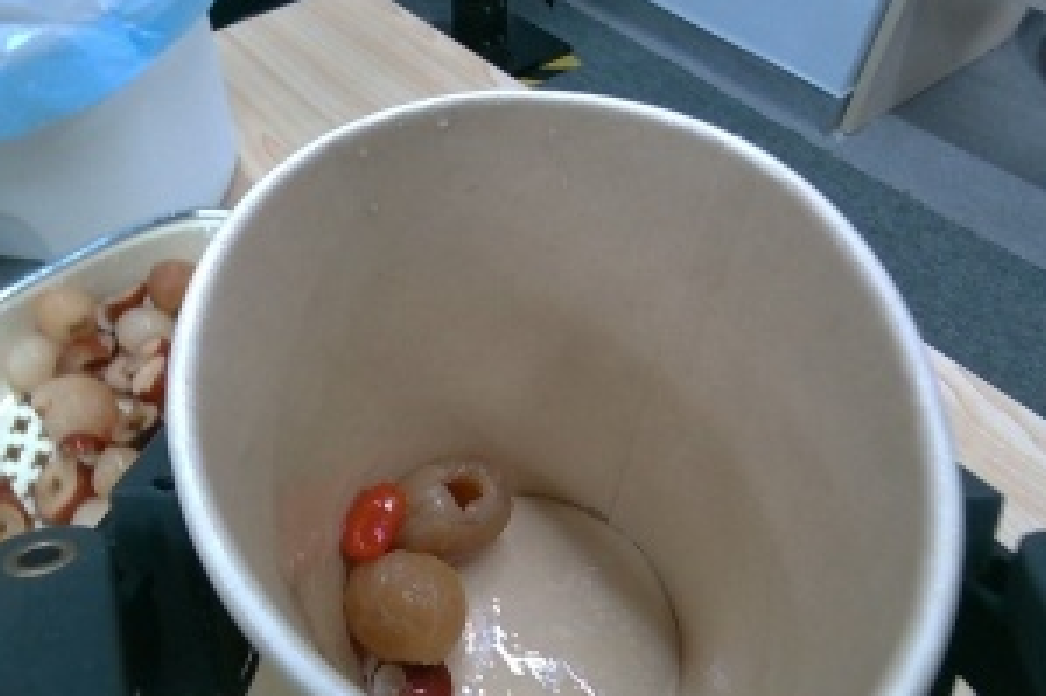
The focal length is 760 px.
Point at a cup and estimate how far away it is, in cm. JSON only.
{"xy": [564, 424], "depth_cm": 15.4}
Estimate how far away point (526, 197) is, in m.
0.11
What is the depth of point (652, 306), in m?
0.12
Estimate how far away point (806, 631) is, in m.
0.08
